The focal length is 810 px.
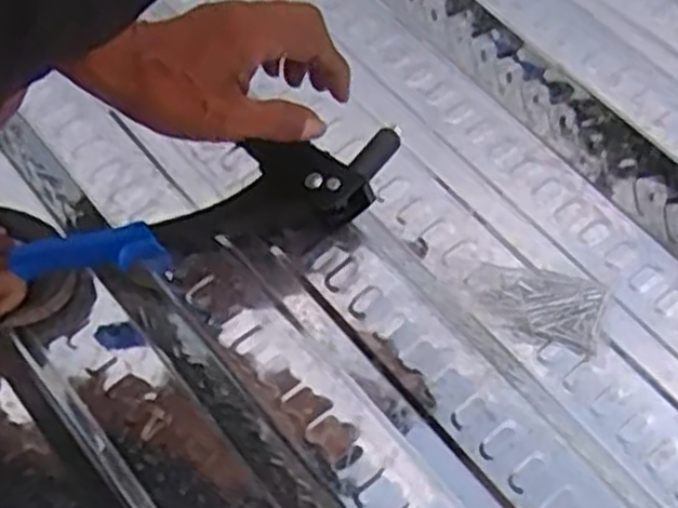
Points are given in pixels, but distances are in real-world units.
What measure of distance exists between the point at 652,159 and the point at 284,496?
1.160 feet

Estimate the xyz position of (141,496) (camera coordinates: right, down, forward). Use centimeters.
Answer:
(-12.9, 16.1, 55.5)

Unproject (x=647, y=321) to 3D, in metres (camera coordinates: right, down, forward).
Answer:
(0.218, 0.046, 0.550)

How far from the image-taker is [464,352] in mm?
507

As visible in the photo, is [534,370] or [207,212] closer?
[534,370]

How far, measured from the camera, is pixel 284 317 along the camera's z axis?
556 mm

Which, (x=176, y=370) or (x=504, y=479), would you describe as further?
(x=176, y=370)

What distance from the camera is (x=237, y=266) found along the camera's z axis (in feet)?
1.916

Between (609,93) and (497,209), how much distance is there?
0.119 m

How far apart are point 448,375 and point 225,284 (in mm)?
171

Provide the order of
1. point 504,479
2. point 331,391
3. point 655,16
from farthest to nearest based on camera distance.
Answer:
point 655,16 → point 331,391 → point 504,479

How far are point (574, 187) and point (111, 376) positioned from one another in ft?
1.211

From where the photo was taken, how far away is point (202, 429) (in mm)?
572

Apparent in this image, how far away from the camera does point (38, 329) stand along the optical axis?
64.8cm

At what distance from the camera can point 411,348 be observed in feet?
1.700

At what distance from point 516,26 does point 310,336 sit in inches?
12.03

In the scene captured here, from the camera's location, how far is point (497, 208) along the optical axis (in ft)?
2.044

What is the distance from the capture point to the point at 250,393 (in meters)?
0.527

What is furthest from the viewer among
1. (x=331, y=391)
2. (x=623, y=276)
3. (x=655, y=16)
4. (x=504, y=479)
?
(x=655, y=16)

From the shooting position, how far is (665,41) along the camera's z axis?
634 millimetres

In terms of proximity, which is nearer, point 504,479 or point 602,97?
point 504,479

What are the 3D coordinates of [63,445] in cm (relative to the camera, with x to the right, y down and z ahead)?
(-18.7, 13.5, 59.6)

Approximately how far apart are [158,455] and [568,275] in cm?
31.0
